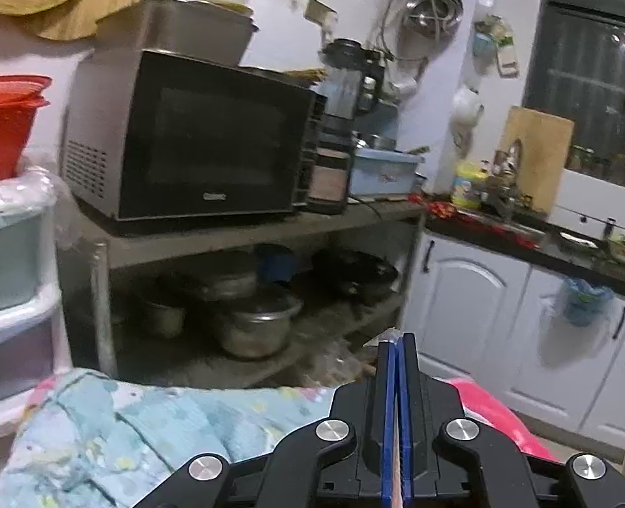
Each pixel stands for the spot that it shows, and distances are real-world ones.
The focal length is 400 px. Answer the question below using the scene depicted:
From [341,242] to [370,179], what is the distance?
50.5cm

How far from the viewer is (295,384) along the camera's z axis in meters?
1.091

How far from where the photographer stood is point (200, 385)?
0.827m

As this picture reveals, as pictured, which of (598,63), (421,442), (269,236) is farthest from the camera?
(598,63)

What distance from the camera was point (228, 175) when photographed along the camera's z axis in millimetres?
704

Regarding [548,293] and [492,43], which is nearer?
[548,293]

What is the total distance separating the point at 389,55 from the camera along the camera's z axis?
156.5 cm

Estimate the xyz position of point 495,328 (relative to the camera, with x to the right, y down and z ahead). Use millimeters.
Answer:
(664, 276, 1352)

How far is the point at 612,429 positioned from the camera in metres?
1.103

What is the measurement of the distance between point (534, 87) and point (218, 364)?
1884mm

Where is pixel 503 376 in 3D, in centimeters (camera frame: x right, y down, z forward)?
(71.4, 47.3, 135.7)

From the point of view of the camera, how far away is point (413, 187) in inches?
58.39

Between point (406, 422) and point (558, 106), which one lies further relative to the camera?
point (558, 106)

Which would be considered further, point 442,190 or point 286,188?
point 442,190

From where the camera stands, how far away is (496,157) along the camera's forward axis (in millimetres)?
1471

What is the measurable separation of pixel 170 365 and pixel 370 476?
0.891m

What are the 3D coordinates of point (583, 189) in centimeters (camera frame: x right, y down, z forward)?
(122.9, -30.9, 152.9)

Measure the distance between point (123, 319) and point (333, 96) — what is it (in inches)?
28.99

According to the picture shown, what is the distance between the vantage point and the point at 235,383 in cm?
86.8

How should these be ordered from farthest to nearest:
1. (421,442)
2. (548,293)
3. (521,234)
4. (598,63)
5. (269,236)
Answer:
(598,63)
(521,234)
(548,293)
(269,236)
(421,442)

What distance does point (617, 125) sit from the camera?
4.853 feet

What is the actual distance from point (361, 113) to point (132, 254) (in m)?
0.685

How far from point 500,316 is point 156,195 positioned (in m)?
1.222
